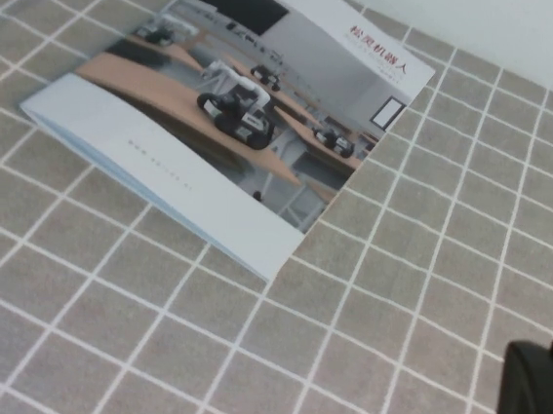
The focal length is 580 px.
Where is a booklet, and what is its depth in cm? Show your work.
Position in the image: (241, 105)
Opposite edges: (143, 24), (344, 183)
Size in pixels = sqrt((344 - 143)^2 + (183 - 24)^2) = 256 px
Actual size ≈ 21.5 cm
Distance from the camera = focal length * actual size / size in pixels = 580 * 21.5 / 256 = 48.7 cm
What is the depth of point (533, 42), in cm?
55.9
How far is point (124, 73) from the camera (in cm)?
44.9
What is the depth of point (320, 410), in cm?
35.3
